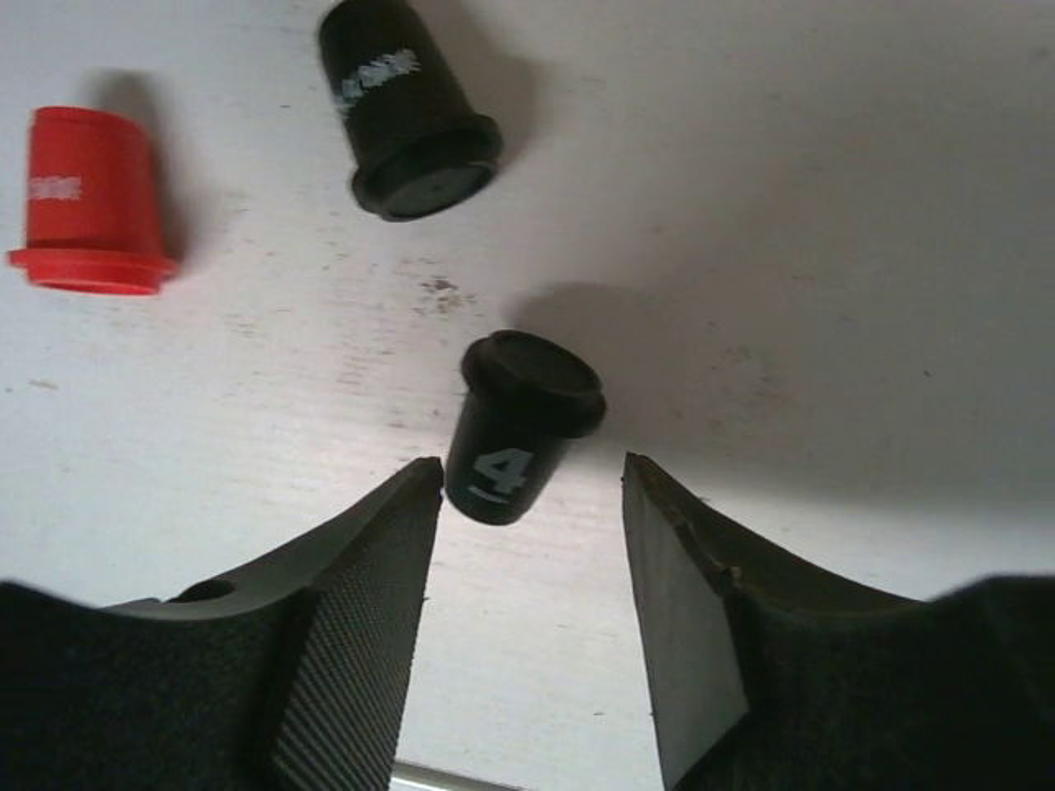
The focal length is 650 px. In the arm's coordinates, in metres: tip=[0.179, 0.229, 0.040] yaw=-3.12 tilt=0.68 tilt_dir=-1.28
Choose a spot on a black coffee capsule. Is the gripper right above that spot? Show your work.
Black coffee capsule: pixel (533, 399)
Spot straight below the gripper: (508, 477)
Gap right in the picture ≈ 0.007 m
Gap up in the picture ≈ 0.020 m
Picture right, in the arm's axes = (cos(yaw), sin(yaw)) = (cos(-3.12), sin(-3.12)) = (-1.000, -0.022)
Picture up, in the arm's axes = (-sin(yaw), cos(yaw)) = (0.022, -1.000)
Move = gap right × picture right + gap up × picture up = 0.007 × (-1.000, -0.022) + 0.020 × (0.022, -1.000) = (-0.007, -0.020) m
Goal = tip + move = (0.179, 0.229) + (-0.007, -0.020) = (0.172, 0.209) m
Distance to move = √((-0.007)² + (-0.020)²) = 0.021 m
Lined up (within 0.02 m)? 0.021 ≥ 0.02, so no
